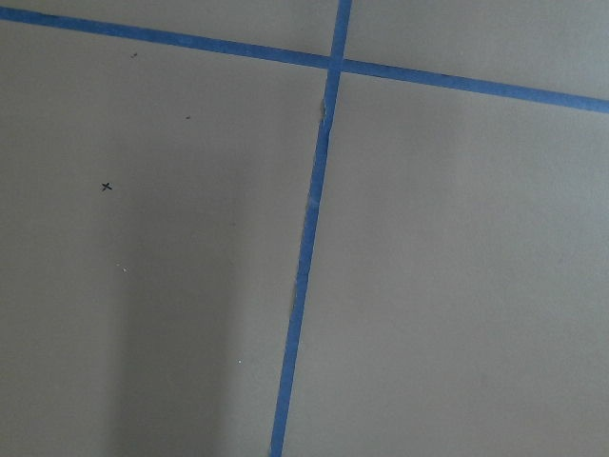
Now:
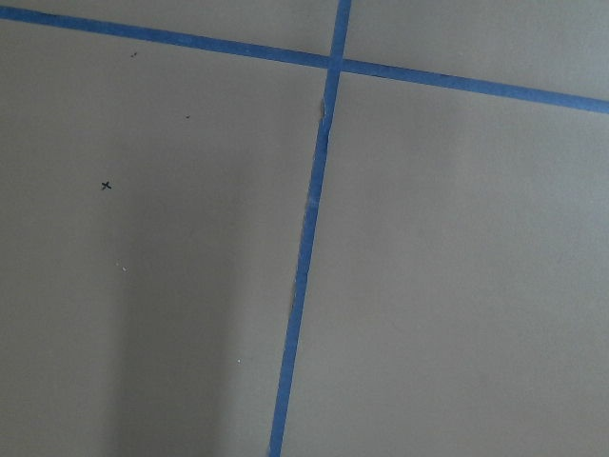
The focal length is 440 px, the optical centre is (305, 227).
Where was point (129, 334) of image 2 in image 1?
[130, 335]
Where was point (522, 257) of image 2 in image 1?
[523, 257]
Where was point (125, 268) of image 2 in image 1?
[125, 270]
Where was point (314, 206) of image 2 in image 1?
[315, 206]
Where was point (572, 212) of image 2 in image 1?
[573, 212]
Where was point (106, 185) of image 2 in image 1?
[106, 186]
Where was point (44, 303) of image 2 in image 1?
[44, 304]
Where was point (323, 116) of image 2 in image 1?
[323, 117]
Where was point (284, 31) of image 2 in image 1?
[285, 32]
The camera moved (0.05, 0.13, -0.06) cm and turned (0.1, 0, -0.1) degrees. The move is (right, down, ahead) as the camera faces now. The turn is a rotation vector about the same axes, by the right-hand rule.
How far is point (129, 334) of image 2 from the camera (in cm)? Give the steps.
Same point in image 1: (130, 335)
Lens distortion: small
Corrected for the turn = (130, 335) rotated by (-0.1, 0, 0.1) degrees = (130, 336)
Parallax in y = 336 − 334 = 2 px, too small to triangulate
Estimated depth ≈ 35.8 cm
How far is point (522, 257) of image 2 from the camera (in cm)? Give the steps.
Same point in image 1: (523, 257)
Lens distortion: small
Corrected for the turn = (523, 257) rotated by (-0.1, 0, 0.1) degrees = (523, 258)
Parallax in x = 523 − 522 = 1 px, too small to triangulate
Estimated depth ≈ 36.0 cm
